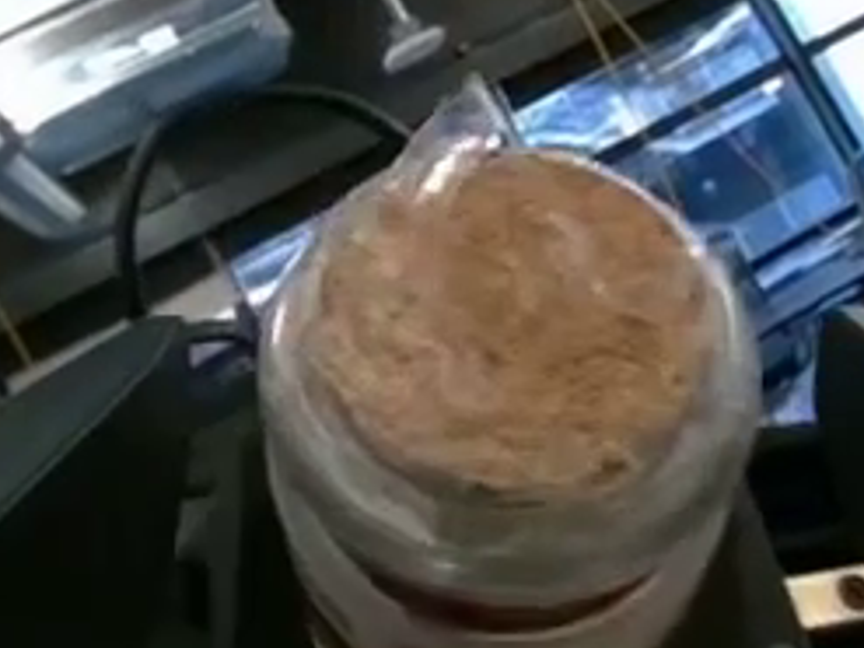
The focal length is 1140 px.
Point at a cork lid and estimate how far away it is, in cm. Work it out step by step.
Location: (508, 341)
Opposite edges: (320, 290), (709, 360)
Apparent size = sqrt((709 - 320)^2 + (360 - 290)^2) = 395 px
Real size: about 3.2 cm
Distance = focal length * real size / apparent size = 1140 * 3.2 / 395 = 9.2 cm
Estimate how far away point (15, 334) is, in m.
4.806
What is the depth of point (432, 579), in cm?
8.7
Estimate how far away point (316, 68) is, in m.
4.805
